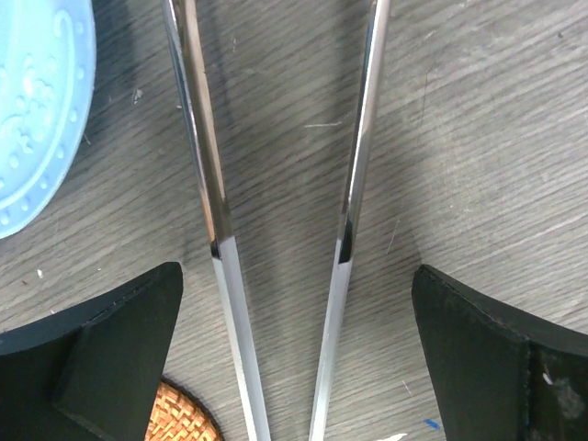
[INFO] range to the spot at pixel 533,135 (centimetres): 13.1
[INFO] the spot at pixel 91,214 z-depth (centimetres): 15.5
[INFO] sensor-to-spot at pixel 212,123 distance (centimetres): 14.0
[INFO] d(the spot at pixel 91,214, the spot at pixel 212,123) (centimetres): 6.1
